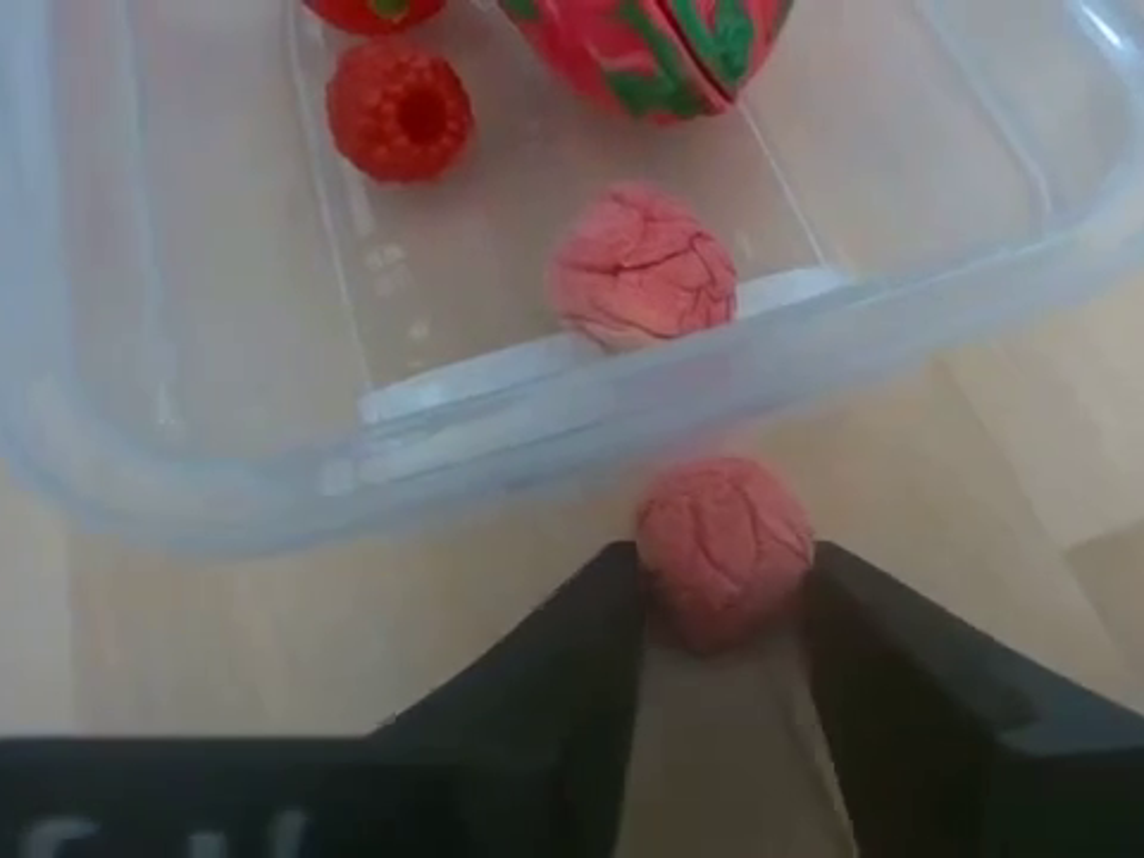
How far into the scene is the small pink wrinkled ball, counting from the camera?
around 3.8 inches
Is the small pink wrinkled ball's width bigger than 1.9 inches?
no
